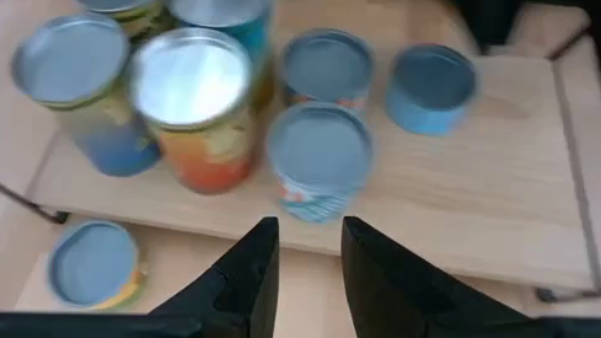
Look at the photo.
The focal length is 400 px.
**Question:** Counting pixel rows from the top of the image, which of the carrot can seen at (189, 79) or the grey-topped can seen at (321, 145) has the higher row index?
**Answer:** The grey-topped can.

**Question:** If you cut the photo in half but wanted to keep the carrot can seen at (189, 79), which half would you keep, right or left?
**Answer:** Left.

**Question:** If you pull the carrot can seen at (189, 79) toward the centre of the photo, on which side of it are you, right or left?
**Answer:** Right.

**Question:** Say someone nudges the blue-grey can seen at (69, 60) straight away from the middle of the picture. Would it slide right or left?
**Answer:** Left.

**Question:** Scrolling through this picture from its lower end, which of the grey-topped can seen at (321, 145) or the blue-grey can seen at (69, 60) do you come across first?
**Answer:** The grey-topped can.

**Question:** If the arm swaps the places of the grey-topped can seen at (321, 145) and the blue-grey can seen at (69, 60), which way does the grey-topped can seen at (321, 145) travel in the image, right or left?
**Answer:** Left.

